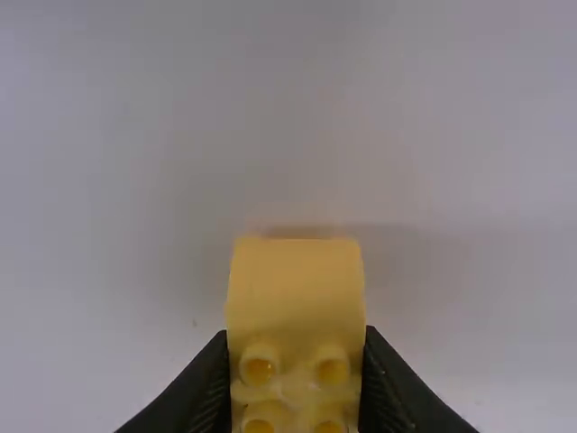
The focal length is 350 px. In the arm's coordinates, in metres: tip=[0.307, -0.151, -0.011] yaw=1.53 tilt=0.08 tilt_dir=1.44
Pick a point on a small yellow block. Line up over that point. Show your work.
Small yellow block: at (296, 285)
Where the gripper would land: (298, 347)
Gap right in the picture ≈ 0.000 m
Gap up in the picture ≈ 0.022 m
Picture right, in the arm's axes = (cos(yaw), sin(yaw)) = (cos(1.53), sin(1.53)) = (0.041, 0.999)
Picture up, in the arm's axes = (-sin(yaw), cos(yaw)) = (-0.999, 0.041)
Move = gap right · picture right + gap up · picture up = 0.000 · (0.041, 0.999) + 0.022 · (-0.999, 0.041) = (-0.022, 0.001) m
Target = tip + move = (0.307, -0.151) + (-0.022, 0.001) = (0.285, -0.150) m
Distance to move = √((-0.022)² + 0.001²) = 0.022 m
Lined up already (within 0.02 m)? 0.022 ≥ 0.02, so no
